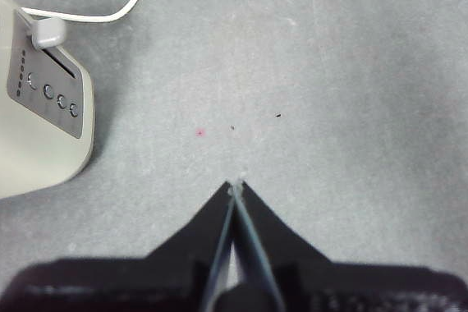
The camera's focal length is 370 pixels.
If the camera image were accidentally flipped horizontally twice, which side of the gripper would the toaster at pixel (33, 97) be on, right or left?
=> left
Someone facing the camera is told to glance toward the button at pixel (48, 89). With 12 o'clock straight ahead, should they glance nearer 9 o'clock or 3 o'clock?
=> 3 o'clock
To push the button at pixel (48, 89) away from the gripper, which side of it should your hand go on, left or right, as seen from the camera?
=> right
